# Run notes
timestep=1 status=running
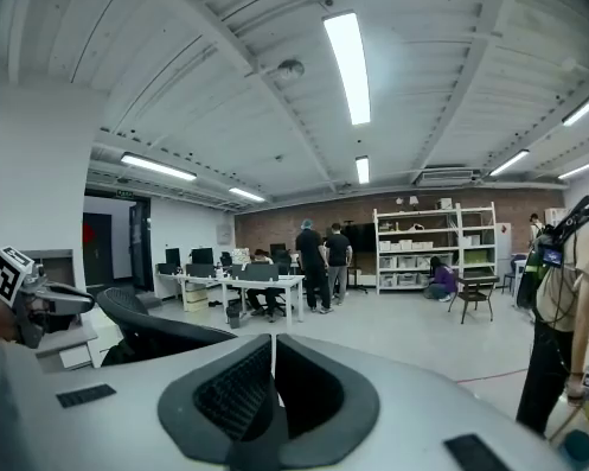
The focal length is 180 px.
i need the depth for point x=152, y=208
3.89m
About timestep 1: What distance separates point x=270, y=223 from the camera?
5.94m
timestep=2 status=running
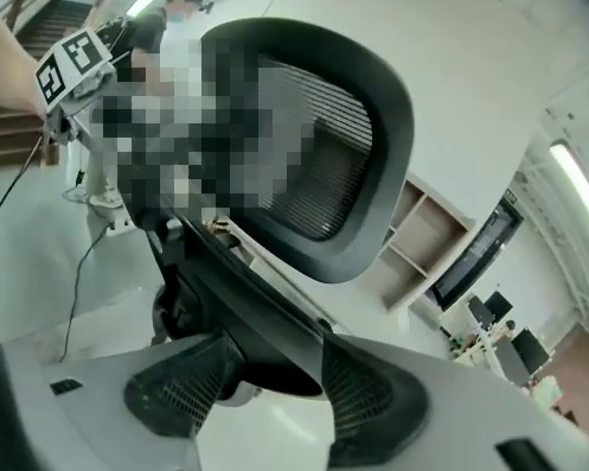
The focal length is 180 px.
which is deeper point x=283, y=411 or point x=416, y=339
Point x=416, y=339
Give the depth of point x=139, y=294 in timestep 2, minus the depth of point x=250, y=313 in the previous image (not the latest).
-2.43m
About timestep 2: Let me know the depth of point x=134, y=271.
0.69m
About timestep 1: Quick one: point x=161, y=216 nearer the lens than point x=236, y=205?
Yep
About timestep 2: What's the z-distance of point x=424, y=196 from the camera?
0.79m
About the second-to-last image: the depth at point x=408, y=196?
4.29m
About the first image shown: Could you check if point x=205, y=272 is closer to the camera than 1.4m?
Nope
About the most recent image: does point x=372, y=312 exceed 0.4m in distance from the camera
Yep
